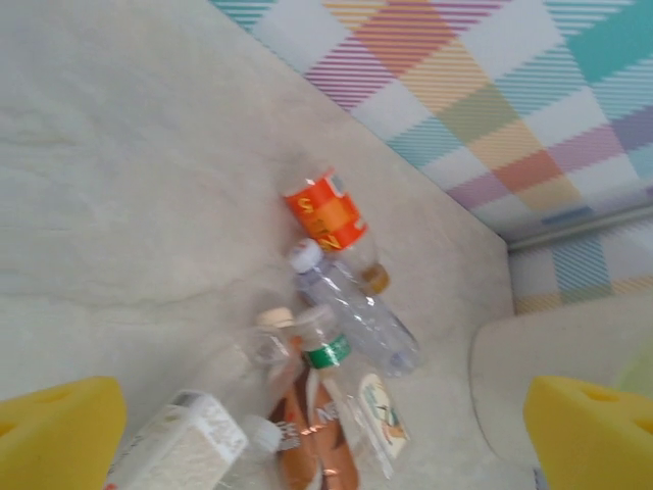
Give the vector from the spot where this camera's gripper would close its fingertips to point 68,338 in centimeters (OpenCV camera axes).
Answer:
(-16.6, 2.5, 16.7)

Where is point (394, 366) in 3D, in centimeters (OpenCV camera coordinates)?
(7.9, 12.9, 42.9)

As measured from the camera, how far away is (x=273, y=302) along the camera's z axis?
0.385 meters

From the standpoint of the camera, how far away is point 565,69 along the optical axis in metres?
0.493

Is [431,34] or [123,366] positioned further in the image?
[431,34]

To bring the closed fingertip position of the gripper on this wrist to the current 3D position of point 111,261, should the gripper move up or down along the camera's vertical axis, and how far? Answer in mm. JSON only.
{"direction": "up", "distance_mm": 24}

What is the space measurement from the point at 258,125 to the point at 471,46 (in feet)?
0.896

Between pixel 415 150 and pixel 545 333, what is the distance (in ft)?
1.085

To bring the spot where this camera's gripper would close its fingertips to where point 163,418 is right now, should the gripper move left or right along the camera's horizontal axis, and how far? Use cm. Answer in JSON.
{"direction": "left", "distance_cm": 9.4}

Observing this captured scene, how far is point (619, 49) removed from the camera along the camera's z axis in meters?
0.464

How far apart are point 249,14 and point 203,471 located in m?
0.461

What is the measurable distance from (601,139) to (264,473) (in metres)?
0.637

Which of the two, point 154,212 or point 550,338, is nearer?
point 154,212

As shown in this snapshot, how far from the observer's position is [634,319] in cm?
47.2

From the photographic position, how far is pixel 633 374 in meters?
0.441

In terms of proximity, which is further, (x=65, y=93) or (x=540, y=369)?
(x=540, y=369)

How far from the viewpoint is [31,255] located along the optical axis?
0.846 feet

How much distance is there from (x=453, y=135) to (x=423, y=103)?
0.083 meters

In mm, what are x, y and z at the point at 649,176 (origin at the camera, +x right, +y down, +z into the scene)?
(544, -116, 656)

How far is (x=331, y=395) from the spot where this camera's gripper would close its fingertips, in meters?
0.265

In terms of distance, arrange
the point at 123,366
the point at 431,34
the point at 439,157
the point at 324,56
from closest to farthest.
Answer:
the point at 123,366, the point at 431,34, the point at 324,56, the point at 439,157

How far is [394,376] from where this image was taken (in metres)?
0.435

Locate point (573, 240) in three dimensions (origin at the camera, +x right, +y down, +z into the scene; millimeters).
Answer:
(507, -12, 795)

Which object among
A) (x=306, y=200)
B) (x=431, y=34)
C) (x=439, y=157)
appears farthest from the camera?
(x=439, y=157)

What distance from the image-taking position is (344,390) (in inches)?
13.87

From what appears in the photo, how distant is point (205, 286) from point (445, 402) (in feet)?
1.234

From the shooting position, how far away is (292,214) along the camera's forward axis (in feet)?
1.423
